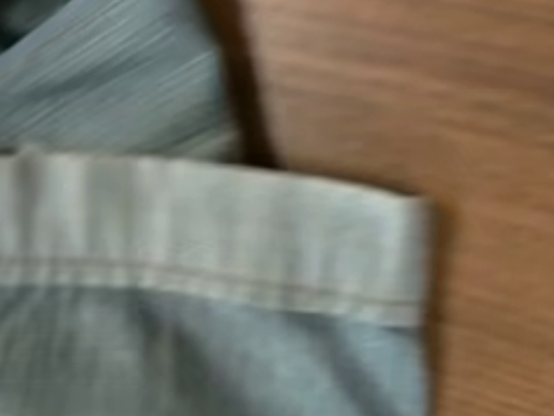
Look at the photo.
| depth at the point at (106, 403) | 0.242 m |
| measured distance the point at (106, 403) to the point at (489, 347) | 0.123 m |
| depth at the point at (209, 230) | 0.215 m |
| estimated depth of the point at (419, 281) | 0.196 m |
